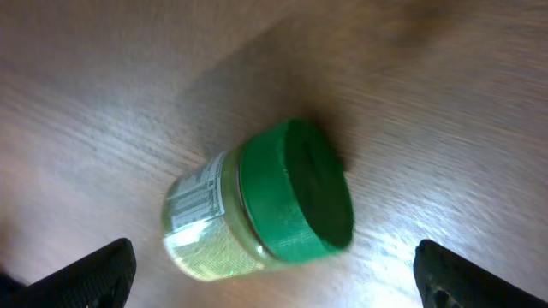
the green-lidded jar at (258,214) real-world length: 101 millimeters
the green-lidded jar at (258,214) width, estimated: 58 millimeters
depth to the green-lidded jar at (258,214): 116 millimeters
